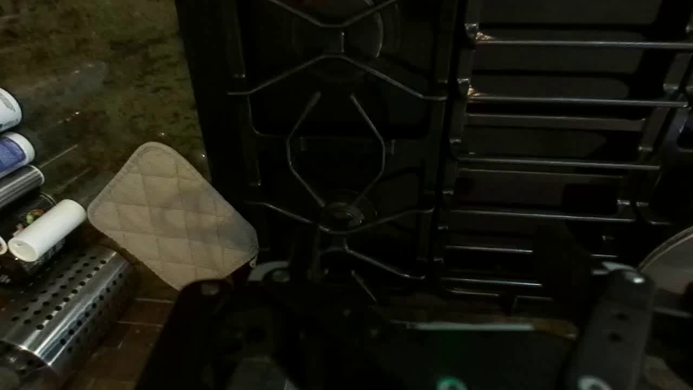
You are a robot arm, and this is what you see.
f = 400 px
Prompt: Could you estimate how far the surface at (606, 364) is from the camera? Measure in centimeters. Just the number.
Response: 7.4

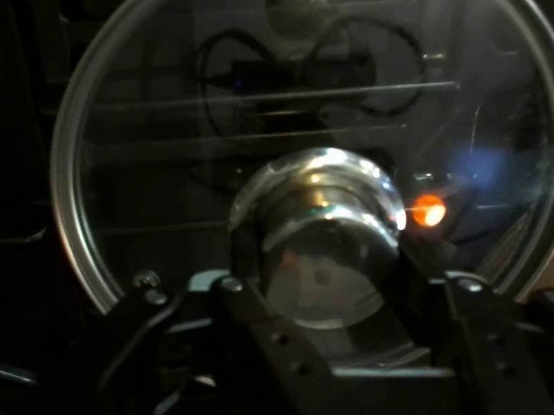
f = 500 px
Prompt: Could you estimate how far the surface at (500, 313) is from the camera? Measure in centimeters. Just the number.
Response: 11.8

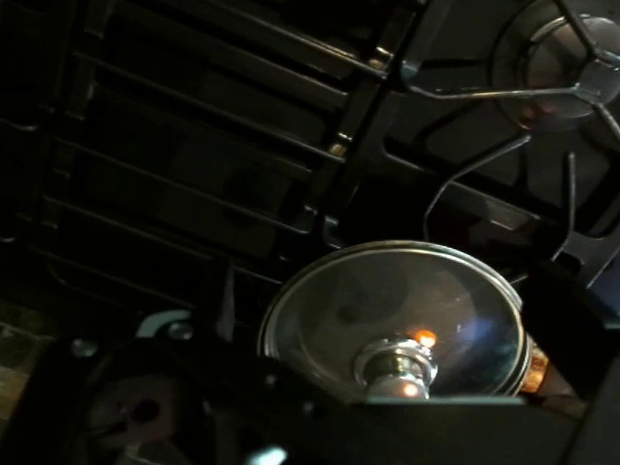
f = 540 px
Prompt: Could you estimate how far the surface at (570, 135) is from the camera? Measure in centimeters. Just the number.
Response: 40.3

